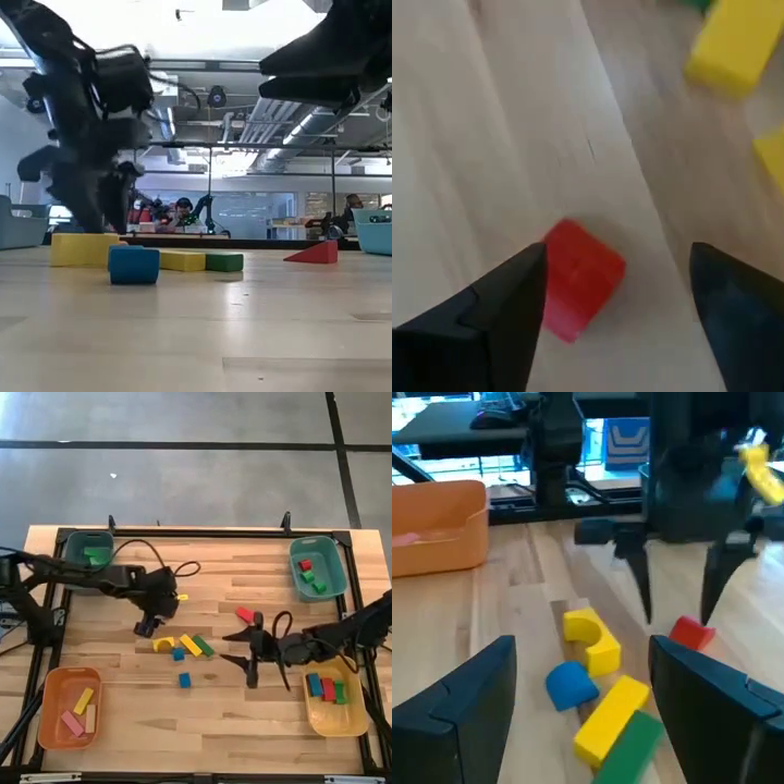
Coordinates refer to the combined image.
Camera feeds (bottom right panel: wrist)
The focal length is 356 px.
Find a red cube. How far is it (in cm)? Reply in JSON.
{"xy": [692, 632], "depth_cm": 33.6}
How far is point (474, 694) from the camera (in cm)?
6.8
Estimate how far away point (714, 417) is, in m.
0.24
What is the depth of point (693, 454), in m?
0.26
